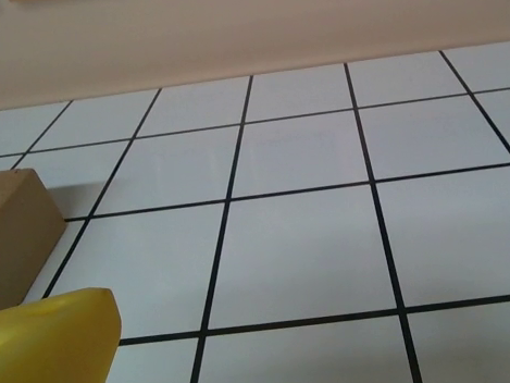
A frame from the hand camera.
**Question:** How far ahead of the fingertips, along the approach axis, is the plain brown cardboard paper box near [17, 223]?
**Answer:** Approximately 13.6 centimetres.

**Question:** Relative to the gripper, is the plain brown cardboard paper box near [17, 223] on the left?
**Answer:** Yes

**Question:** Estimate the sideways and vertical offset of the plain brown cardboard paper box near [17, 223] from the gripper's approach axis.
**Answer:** 17.9 centimetres left, 7.7 centimetres down.

